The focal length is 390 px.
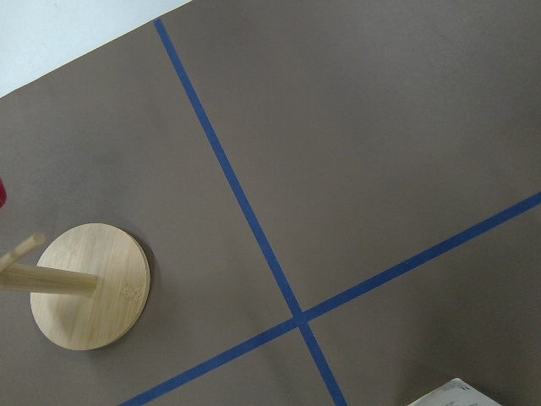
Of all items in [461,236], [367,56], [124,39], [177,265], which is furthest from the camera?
[124,39]

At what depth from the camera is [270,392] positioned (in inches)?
14.50

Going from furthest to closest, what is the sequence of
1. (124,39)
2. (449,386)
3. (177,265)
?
(124,39)
(177,265)
(449,386)

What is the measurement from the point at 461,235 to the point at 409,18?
0.254 meters

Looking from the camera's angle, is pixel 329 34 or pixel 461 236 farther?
pixel 329 34

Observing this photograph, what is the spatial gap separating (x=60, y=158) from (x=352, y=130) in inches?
13.30

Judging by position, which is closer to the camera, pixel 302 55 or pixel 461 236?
pixel 461 236

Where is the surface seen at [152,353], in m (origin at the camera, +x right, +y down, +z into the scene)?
(-0.118, 0.148, 0.391)

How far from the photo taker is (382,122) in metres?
0.422

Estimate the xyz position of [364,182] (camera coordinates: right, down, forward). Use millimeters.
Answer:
(97, -24, 408)

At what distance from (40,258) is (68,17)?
0.434 m

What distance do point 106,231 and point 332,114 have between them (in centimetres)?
27.4

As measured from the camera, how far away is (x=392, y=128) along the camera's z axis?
16.46 inches

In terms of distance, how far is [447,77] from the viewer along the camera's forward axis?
1.395 feet

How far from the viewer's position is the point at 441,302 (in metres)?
0.369

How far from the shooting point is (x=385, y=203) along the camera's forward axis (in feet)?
1.309

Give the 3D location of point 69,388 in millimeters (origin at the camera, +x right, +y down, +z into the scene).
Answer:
(-202, 184, 393)

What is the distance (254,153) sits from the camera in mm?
432

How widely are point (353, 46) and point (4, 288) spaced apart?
16.22 inches

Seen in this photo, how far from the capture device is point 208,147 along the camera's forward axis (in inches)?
17.34

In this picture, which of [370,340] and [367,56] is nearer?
[370,340]

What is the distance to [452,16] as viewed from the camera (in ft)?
1.452

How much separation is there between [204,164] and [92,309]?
18.8 cm
